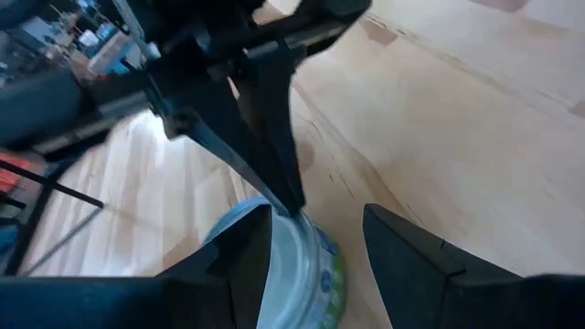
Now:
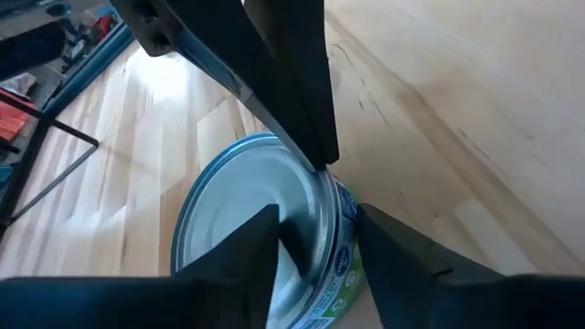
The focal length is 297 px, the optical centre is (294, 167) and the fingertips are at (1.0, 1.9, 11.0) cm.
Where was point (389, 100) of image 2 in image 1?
[352, 174]
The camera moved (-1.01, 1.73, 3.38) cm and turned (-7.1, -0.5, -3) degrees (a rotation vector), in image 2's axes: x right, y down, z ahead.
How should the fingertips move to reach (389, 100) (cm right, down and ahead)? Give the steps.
In image 1: (352, 174)
Lens distortion: small
With the camera's turn undone = (352, 174) rotated by (7.1, 0.5, 3) degrees = (355, 140)
Shift in y = 140 - 100 = 40 px
Pixels from centre = 140 - 167 = -27 px
Depth = (focal length * move down - pixels from centre * move ahead) / shift = (297 * 1.73 - (-27) * 3.38) / 40 = (513.81 - (-91.26)) / 40 = 605.07 / 40 = 15.1 cm
Right of the camera = (x - centre x) * depth / focal length = (389 - 294) * 15.1 / 297 = 4.8 cm
Down from the camera = (y - centre y) * depth / focal length = (100 - 167) * 15.1 / 297 = -3.4 cm
Offset = (right, down, depth) - fingertips = (4.8, -3.4, 15.1) - (1.0, 1.9, 11.0) = (3.8, -5.3, 4.1) cm
Is that point where the fingertips would close? no
